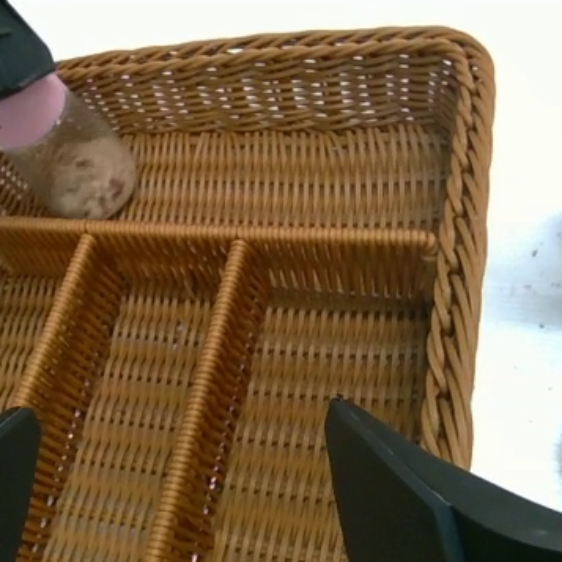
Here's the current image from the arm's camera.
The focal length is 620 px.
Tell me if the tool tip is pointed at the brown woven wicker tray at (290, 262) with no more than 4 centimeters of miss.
no
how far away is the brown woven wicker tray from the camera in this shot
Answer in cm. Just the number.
29.6
